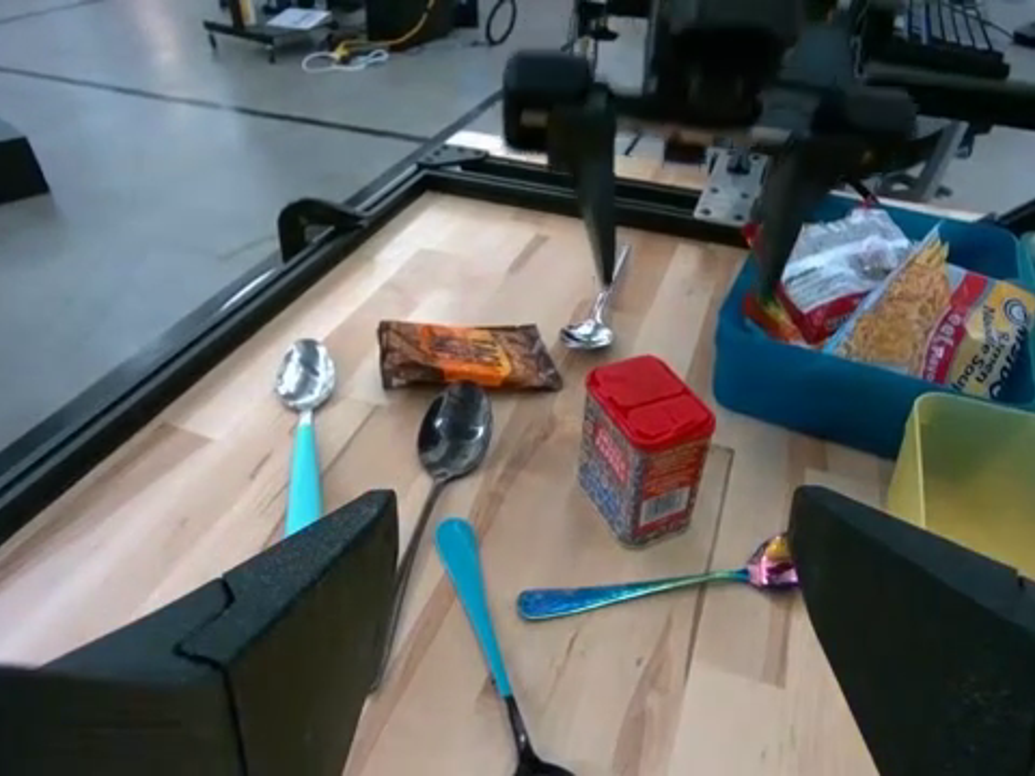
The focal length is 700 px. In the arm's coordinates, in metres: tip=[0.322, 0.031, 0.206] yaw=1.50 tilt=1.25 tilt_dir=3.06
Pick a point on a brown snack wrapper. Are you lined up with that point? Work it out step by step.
Brown snack wrapper: at (464, 352)
Where the gripper would land, going straight down: below the image
Gap right in the image ≈ -0.052 m
Gap up in the image ≈ 0.328 m
Image right, in the arm's axes = (cos(yaw), sin(yaw)) = (cos(1.50), sin(1.50)) = (0.071, 0.997)
Image up, in the arm's axes = (-sin(yaw), cos(yaw)) = (-0.997, 0.071)
Move = gap right × image right + gap up × image up = -0.052 × (0.071, 0.997) + 0.328 × (-0.997, 0.071) = (-0.331, -0.029) m
Goal = tip + move = (0.322, 0.031) + (-0.331, -0.029) = (-0.009, 0.002) m
Length of the move = √((-0.331)² + (-0.029)²) = 0.332 m
Lined up (within 0.02 m)? 0.332 ≥ 0.02, so no
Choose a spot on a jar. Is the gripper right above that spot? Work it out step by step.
Jar: at (643, 455)
Where the gripper would land, going straight down: below the image
Gap right in the image ≈ 0.047 m
Gap up in the image ≈ 0.171 m
Image right, in the arm's axes = (cos(yaw), sin(yaw)) = (cos(1.50), sin(1.50)) = (0.071, 0.997)
Image up, in the arm's axes = (-sin(yaw), cos(yaw)) = (-0.997, 0.071)
Move = gap right × image right + gap up × image up = 0.047 × (0.071, 0.997) + 0.171 × (-0.997, 0.071) = (-0.167, 0.059) m
Goal = tip + move = (0.322, 0.031) + (-0.167, 0.059) = (0.155, 0.090) m
Length of the move = √((-0.167)² + 0.059²) = 0.177 m
Lined up (within 0.02 m)? 0.177 ≥ 0.02, so no
